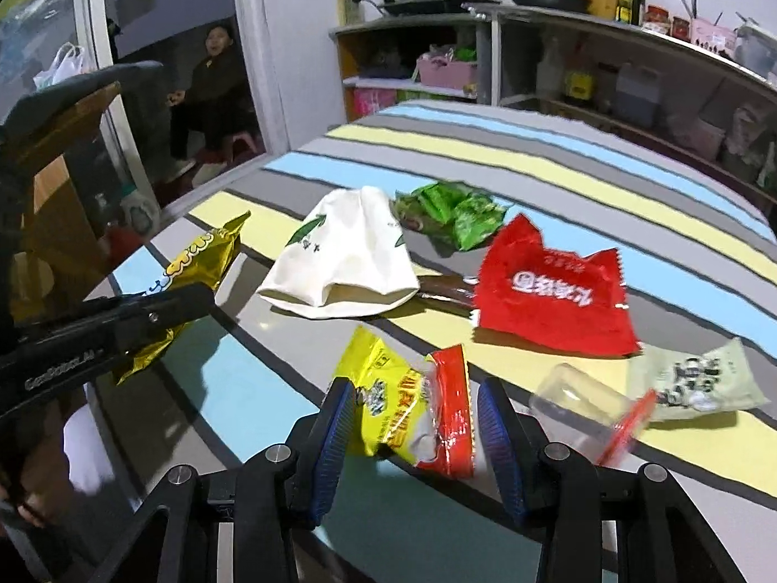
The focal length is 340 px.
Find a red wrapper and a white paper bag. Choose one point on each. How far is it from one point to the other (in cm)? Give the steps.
Red wrapper: at (562, 301), depth ≈ 17.4 cm
White paper bag: at (343, 263), depth ≈ 18.5 cm
Difference across the image ≈ 12.1 cm
Depth difference = 18.5 − 17.4 = 1.1 cm
Distance = √(difference across the image² + depth difference²) = √(12.1² + 1.1²) = 12.1 cm
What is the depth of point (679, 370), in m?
0.128
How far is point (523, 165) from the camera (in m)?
0.302
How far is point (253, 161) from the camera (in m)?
1.304
